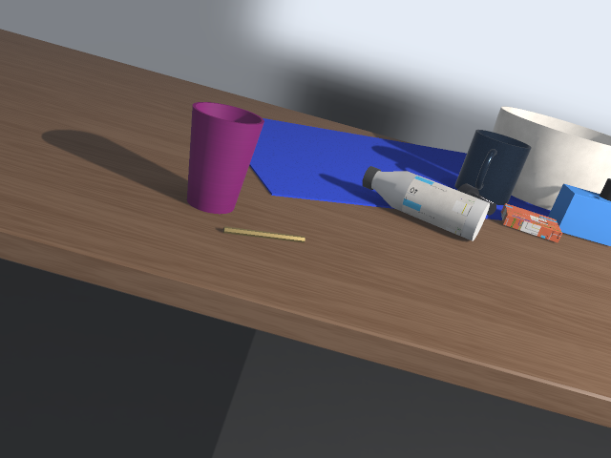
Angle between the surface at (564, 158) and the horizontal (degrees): 84 deg
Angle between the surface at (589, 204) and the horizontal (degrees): 89 deg
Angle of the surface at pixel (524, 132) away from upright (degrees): 2 deg
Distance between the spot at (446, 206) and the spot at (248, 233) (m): 0.271 m
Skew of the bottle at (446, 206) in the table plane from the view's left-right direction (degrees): 30 deg
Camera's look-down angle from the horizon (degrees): 22 deg
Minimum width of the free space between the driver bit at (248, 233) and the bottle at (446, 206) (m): 0.191 m
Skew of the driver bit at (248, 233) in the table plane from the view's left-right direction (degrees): 15 deg
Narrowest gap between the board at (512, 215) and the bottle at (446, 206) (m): 0.099 m
